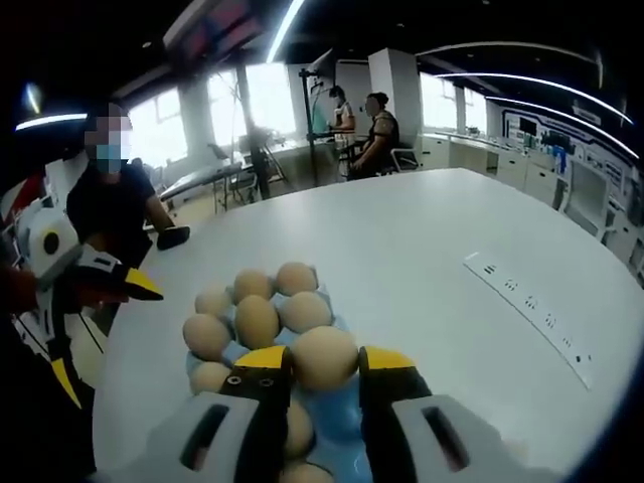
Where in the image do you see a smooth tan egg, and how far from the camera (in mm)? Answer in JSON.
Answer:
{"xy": [324, 357], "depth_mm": 99}

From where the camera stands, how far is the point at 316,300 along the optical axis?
0.568 feet

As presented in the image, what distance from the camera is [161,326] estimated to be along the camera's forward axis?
21.4 cm

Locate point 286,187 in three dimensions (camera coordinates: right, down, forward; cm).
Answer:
(-38.7, -61.6, 203.9)

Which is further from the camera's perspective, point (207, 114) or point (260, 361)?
point (207, 114)

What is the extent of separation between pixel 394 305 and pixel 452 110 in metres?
5.997

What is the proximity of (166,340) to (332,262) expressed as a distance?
10.12 inches

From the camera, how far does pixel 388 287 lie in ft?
0.814

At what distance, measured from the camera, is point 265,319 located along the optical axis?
0.539 ft

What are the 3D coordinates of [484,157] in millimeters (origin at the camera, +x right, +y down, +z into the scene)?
(2527, -1455, 2420)

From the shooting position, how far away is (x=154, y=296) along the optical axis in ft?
0.529

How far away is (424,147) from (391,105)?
1183mm

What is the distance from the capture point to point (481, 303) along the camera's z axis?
0.649ft

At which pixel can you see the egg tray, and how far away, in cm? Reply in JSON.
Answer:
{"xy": [340, 411], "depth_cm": 11.2}

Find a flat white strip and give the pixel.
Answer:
[528,314]

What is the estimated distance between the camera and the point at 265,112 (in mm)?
3373

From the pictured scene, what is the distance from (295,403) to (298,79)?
15.777 feet

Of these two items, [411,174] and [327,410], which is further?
[411,174]

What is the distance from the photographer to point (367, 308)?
22.4cm

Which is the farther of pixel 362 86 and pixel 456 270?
pixel 362 86
